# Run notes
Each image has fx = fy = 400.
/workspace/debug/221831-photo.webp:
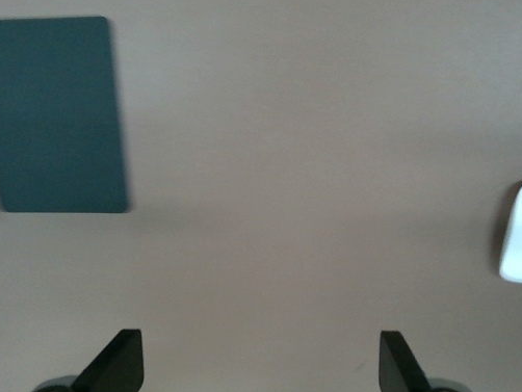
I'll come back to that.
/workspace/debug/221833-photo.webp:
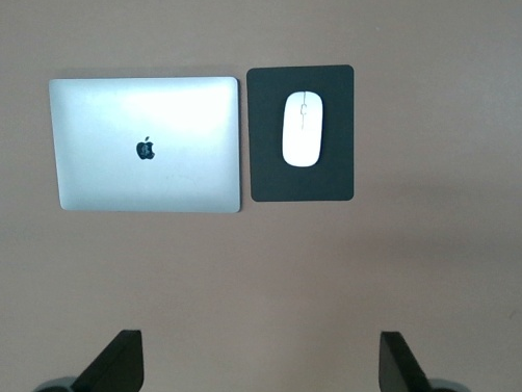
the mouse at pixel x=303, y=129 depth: 61 cm
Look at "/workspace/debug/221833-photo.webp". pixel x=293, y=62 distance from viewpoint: 61 cm
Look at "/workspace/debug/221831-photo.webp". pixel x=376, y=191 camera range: 43 cm
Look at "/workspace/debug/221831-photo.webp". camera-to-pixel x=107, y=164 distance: 45 cm
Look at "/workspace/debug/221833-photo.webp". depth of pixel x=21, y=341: 75 cm
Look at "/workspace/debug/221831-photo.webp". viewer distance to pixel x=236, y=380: 51 cm
